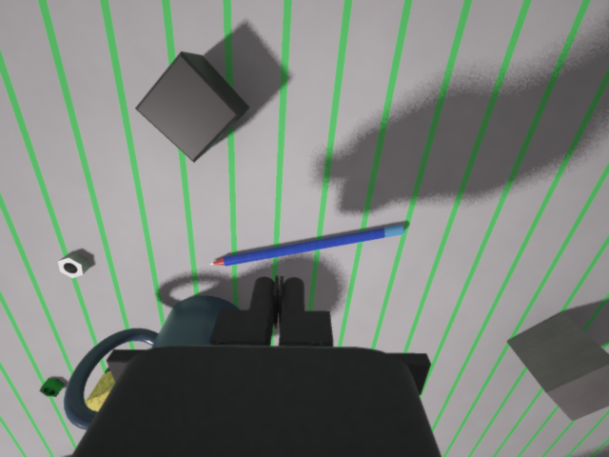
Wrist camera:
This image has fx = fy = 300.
Figure out whether pixel (153, 335) or the block located at (192, 105) is nearer the camera. Answer in a sentence.
For the block located at (192, 105) versus pixel (153, 335), closer to the camera is the block located at (192, 105).

Figure out whether pixel (597, 312) or the pen located at (311, 246) is nearer the camera. Answer in a sentence.
For the pen located at (311, 246) versus pixel (597, 312), closer to the camera is the pen located at (311, 246).

Figure out whether the nut located at (71, 268) or pixel (252, 57) is nearer the camera. Answer in a sentence.
For pixel (252, 57) versus the nut located at (71, 268), closer to the camera is pixel (252, 57).

Figure out whether pixel (142, 302) or pixel (72, 447) is nearer the camera. Answer in a sentence.
For pixel (72, 447) versus pixel (142, 302), closer to the camera is pixel (142, 302).

Figure out whether pixel (502, 313) or pixel (45, 77) is nearer the camera. Answer in a sentence.
For pixel (45, 77) versus pixel (502, 313), closer to the camera is pixel (45, 77).

